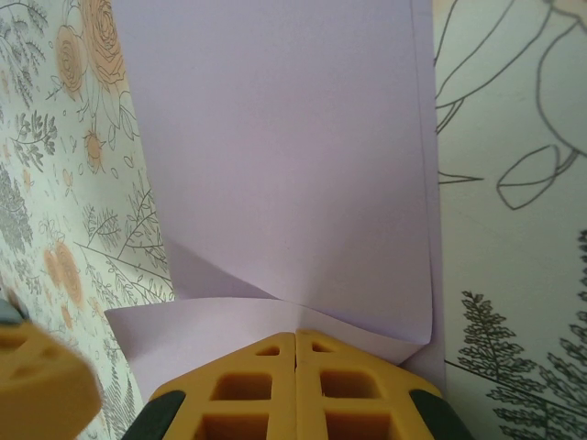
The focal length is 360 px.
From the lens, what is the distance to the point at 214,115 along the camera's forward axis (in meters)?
0.10

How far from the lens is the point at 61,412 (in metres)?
0.09

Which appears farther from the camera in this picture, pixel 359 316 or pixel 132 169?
pixel 132 169

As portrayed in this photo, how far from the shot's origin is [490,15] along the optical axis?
0.166ft

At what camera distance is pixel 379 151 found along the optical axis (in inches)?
2.63

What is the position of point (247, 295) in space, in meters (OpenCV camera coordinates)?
(-0.014, 0.022, 0.106)

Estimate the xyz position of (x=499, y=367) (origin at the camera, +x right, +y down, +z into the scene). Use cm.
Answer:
(3.5, 2.5, 6.1)

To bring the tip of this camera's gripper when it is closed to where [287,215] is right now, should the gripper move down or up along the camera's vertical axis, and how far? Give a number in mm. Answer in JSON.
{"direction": "up", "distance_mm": 35}

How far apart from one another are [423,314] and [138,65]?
112 mm

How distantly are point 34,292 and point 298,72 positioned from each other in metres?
0.38

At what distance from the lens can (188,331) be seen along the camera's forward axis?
0.410 ft

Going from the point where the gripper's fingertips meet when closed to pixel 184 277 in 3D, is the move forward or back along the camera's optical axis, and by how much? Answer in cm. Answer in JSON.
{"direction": "forward", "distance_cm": 3.5}

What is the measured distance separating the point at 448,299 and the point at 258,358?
0.04 metres

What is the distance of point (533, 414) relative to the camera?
59 millimetres

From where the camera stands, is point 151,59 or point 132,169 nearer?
point 151,59

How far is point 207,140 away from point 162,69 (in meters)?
0.03

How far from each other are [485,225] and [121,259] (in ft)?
0.51

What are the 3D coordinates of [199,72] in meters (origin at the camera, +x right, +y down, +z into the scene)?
(-0.025, -0.039, 0.096)

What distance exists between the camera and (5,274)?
435 mm

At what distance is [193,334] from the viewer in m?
0.12

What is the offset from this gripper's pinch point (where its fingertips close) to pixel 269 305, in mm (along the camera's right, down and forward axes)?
(-7, -10, 6)

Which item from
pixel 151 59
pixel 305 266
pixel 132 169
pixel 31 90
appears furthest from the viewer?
pixel 31 90

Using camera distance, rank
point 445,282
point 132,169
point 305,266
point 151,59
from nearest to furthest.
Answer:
point 445,282 → point 305,266 → point 151,59 → point 132,169

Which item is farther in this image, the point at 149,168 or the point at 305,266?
the point at 149,168

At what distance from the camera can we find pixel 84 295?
0.22 m

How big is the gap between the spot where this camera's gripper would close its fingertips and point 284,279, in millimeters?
19
